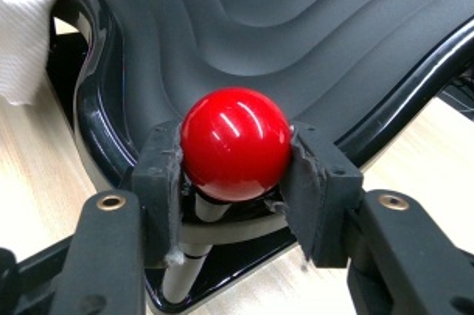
<question>From this photo, how wide is the red ball? (in cm) Answer in a sentence.</question>
<answer>The red ball has a width of 2.7 centimetres.</answer>
